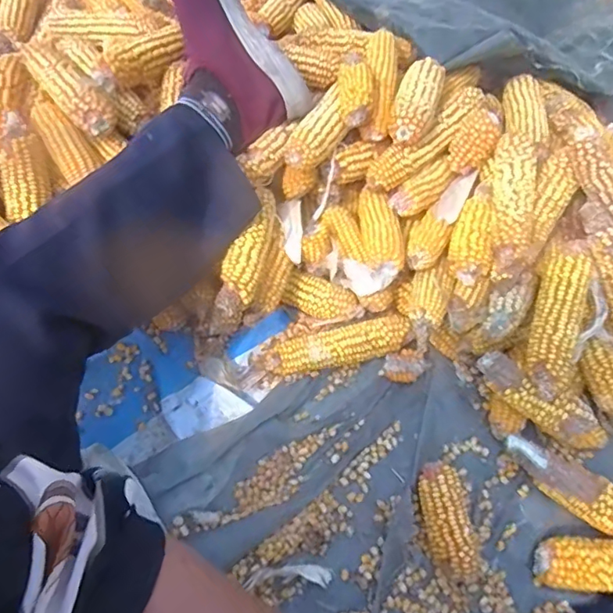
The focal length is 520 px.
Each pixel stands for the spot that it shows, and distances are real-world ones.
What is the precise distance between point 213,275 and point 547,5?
728 millimetres

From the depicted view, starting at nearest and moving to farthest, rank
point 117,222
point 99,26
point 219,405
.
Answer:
point 117,222, point 219,405, point 99,26

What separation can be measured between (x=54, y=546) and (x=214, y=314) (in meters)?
0.41

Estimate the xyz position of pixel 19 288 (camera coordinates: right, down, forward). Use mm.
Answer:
(-224, -14, 407)

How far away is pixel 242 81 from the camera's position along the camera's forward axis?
60.7 cm

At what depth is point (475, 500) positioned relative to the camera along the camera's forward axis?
59.8 centimetres

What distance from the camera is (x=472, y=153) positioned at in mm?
653

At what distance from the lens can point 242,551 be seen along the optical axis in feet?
1.83

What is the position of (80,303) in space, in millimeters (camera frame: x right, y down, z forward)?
(-189, -2, 435)

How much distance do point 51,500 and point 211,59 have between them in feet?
1.70

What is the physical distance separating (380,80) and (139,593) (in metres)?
0.61

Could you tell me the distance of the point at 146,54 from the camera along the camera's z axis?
630mm

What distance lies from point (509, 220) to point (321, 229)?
212 millimetres

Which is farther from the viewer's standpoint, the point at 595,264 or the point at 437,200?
the point at 437,200

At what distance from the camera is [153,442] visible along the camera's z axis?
1.977 ft

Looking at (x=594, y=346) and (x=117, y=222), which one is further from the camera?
(x=594, y=346)

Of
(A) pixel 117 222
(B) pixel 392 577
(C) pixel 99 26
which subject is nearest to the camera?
(A) pixel 117 222

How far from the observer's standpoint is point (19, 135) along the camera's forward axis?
59.0cm

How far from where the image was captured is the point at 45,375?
1.391ft

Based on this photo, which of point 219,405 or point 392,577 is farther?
point 219,405

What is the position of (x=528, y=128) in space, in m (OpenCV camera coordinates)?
(0.281, -0.225, 0.659)

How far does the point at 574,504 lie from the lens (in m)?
0.56

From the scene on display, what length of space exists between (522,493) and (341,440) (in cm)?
21.5
